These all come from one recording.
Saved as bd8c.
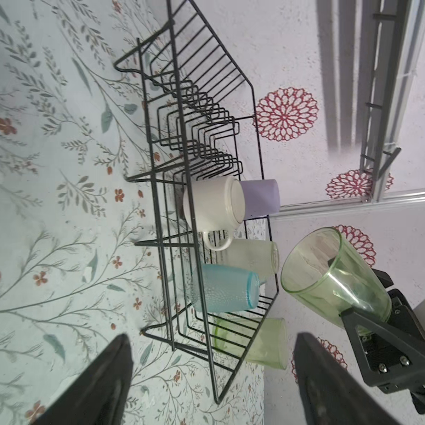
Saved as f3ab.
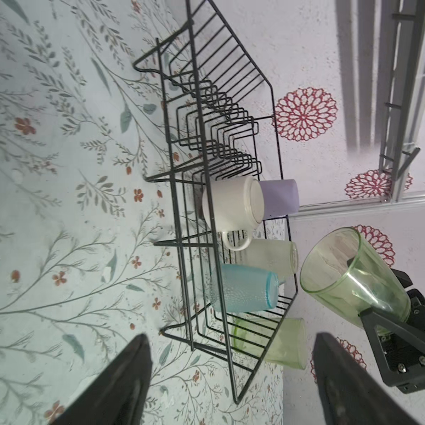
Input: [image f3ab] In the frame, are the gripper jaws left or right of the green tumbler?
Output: left
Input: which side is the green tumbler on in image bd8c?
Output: right
